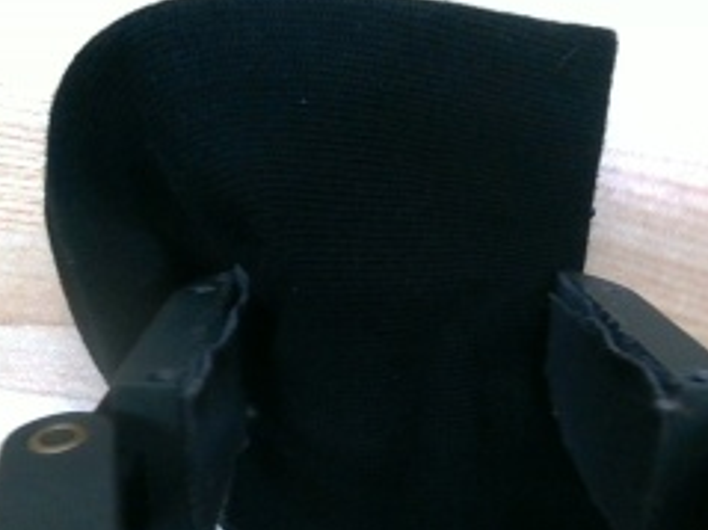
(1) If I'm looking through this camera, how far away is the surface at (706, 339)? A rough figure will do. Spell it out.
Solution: twelve centimetres
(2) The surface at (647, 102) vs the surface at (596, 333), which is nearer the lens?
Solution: the surface at (596, 333)
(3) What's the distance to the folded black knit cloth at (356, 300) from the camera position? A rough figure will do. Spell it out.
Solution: nine centimetres
